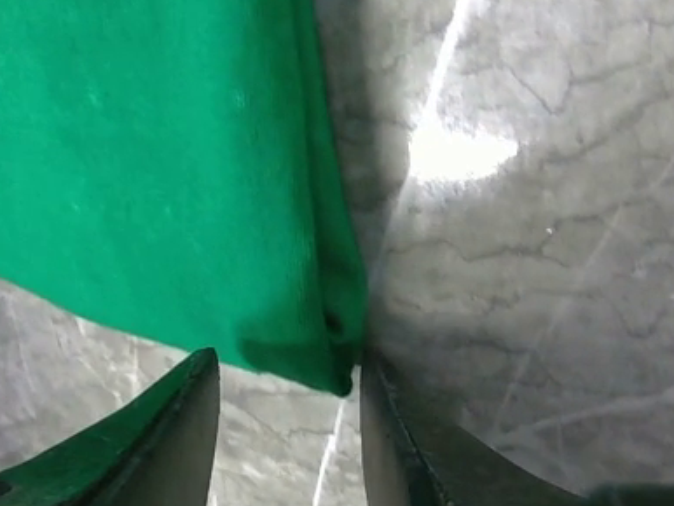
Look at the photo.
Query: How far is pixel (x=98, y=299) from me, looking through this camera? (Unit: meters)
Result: 0.193 meters
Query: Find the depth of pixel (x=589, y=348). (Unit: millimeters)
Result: 115 millimeters
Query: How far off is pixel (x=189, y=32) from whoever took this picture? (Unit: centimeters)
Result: 12.3 centimeters
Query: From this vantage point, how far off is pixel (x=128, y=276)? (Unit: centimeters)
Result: 17.5 centimeters
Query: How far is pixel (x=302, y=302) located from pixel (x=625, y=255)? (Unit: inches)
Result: 2.4 inches
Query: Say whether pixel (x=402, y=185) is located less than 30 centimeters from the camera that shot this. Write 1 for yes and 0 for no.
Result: 1
